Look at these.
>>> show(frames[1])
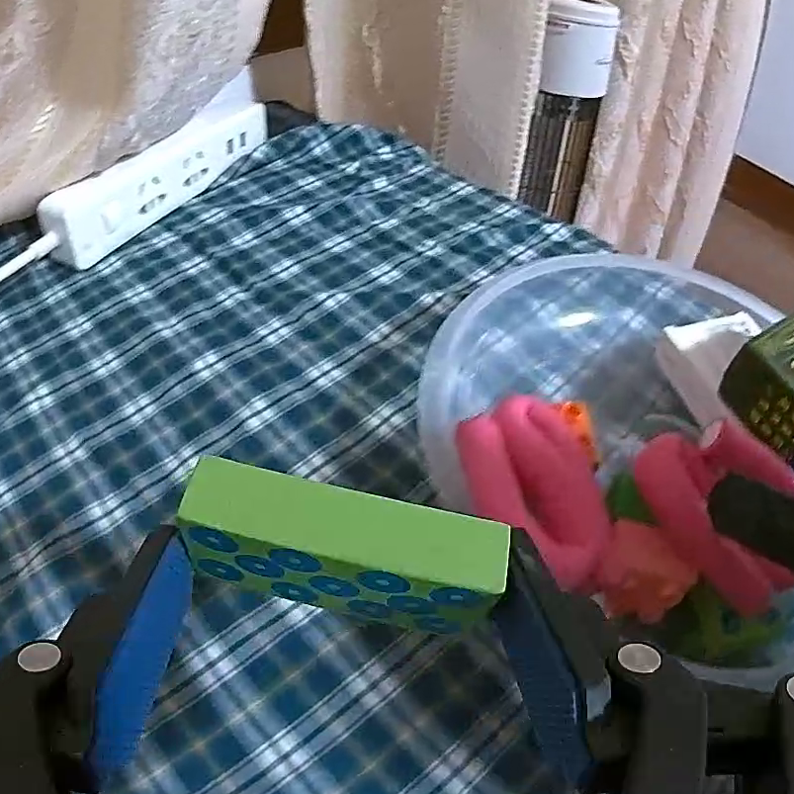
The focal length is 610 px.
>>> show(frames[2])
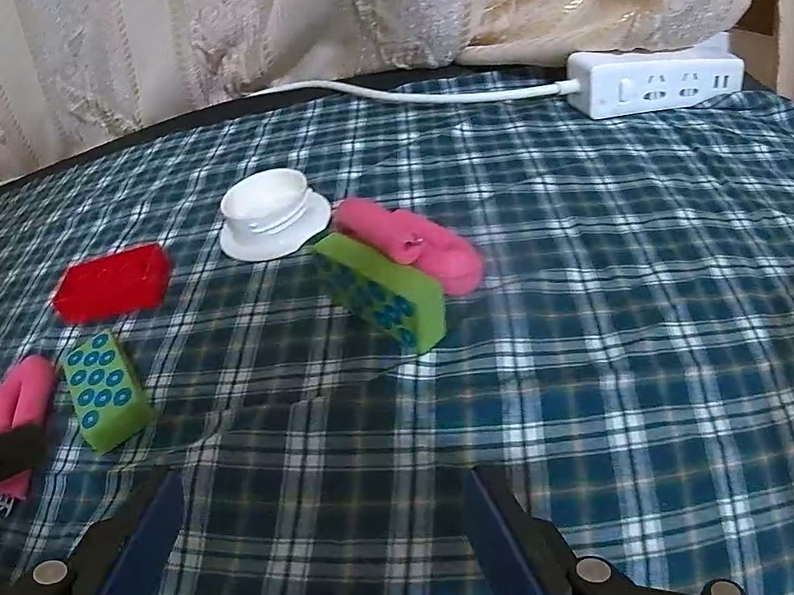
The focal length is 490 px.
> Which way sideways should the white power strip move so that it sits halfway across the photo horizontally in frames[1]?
right
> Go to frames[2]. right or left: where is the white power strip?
right
